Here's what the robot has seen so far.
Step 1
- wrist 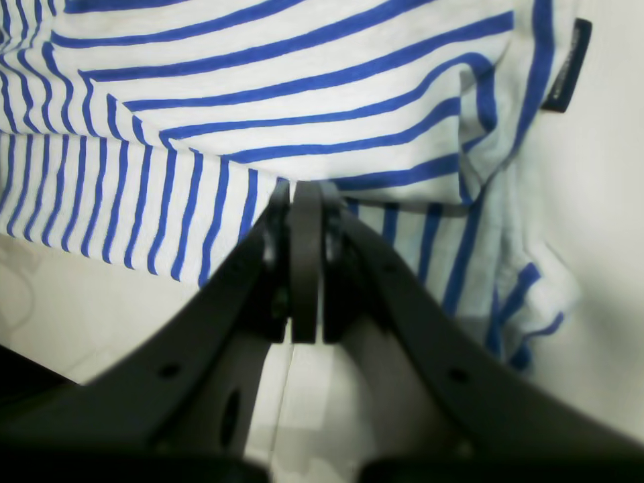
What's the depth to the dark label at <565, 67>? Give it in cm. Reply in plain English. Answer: Roughly 13.9 cm.
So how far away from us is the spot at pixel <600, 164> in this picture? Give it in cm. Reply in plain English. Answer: Roughly 14.1 cm from the viewpoint.
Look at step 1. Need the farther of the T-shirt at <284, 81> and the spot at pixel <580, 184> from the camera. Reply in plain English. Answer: My answer is the T-shirt at <284, 81>.
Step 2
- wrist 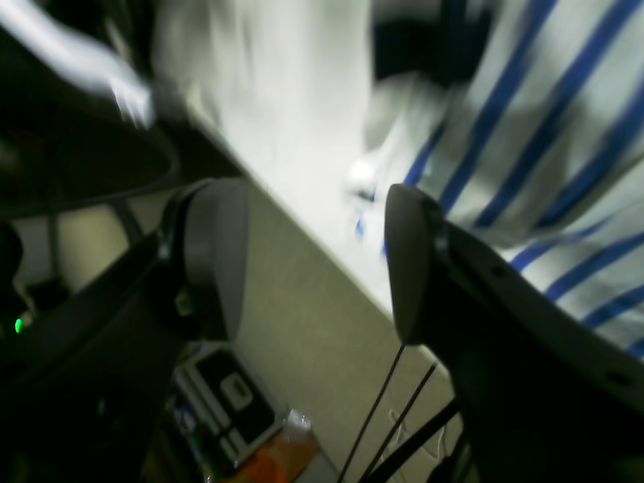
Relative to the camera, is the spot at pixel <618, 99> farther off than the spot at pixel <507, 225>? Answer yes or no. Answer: no
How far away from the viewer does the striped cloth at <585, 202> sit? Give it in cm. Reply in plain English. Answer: I'd say 19.0 cm.
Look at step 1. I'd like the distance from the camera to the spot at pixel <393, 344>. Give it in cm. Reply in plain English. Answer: About 7.0 cm.
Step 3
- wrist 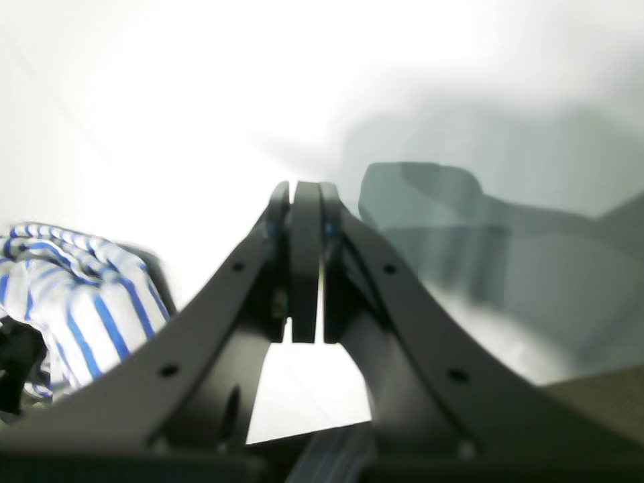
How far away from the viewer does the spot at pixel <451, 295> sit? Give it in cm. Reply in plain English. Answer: Its depth is about 15.4 cm.
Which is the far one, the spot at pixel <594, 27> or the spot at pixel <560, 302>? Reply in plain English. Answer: The spot at pixel <560, 302>.
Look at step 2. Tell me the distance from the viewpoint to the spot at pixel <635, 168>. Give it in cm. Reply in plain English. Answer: Estimated at 17.4 cm.
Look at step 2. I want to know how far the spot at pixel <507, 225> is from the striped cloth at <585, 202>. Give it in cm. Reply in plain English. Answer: approx 3.9 cm
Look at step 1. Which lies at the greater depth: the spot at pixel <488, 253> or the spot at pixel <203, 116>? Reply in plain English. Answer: The more distant is the spot at pixel <203, 116>.
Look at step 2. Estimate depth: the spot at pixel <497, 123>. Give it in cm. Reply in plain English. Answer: About 19.9 cm from the camera.
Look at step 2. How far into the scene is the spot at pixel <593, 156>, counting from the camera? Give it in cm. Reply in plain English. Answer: The camera is 18.2 cm from the spot at pixel <593, 156>.
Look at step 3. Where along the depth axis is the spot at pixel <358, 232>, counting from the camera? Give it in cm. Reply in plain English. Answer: Maybe 9.5 cm.
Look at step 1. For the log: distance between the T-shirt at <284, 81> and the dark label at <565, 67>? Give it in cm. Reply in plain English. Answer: I'd say 11.3 cm.
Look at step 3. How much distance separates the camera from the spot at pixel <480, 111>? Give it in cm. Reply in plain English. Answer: Approximately 12.1 cm.
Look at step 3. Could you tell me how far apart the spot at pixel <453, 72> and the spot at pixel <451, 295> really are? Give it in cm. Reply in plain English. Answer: The distance is about 8.5 cm.
